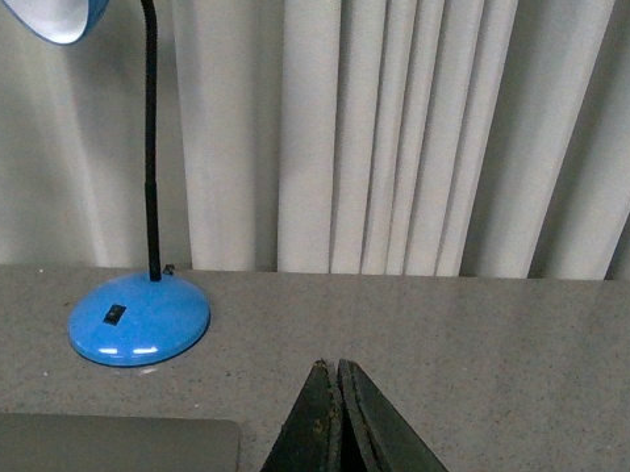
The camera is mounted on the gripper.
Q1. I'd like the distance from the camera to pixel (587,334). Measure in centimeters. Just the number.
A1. 55.3

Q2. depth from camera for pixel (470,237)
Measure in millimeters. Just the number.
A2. 646

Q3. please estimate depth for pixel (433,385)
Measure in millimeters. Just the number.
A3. 470

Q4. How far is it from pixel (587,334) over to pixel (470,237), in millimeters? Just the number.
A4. 166

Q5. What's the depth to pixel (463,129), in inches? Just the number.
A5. 21.3

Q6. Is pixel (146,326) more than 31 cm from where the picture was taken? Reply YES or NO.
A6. YES

